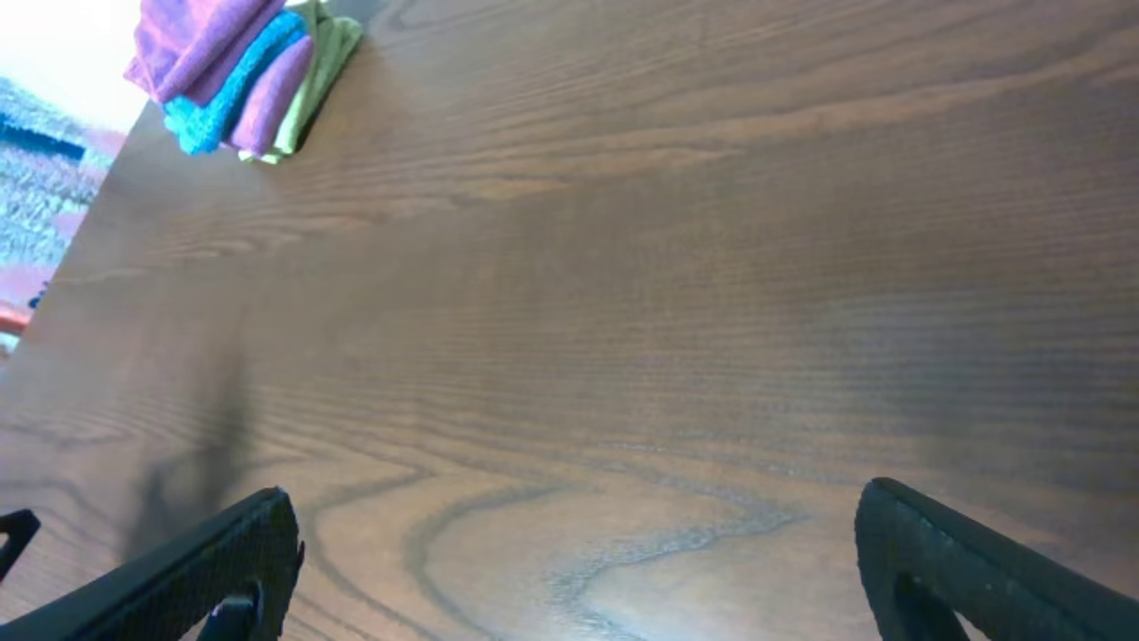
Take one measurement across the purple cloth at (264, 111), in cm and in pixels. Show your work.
Real size ≈ 11.2 cm
Edge pixels: (246, 151), (296, 42)
Size in pixels = √((296 − 246)² + (151 − 42)²) = 120 px
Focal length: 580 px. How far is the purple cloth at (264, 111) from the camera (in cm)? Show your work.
Depth = focal length × real size / size in pixels = 580 × 11.2 / 120 = 54.1 cm
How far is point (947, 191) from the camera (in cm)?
24.1
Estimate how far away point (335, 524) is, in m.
0.35
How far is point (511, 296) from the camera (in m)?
0.34
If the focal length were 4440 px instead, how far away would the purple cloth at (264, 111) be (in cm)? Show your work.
Depth = focal length × real size / size in pixels = 4440 × 11.2 / 120 = 414.4 cm
